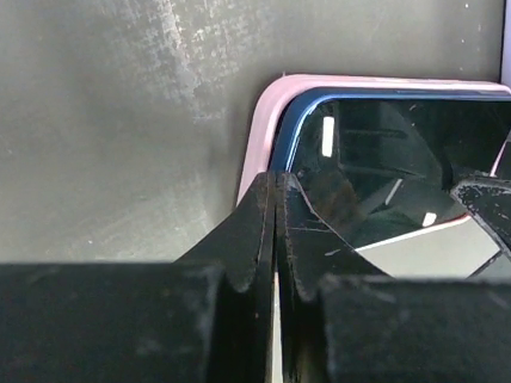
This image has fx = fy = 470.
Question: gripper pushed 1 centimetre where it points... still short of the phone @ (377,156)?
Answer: yep

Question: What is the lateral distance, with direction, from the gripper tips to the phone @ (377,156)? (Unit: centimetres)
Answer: I'd say 3.9 centimetres right.

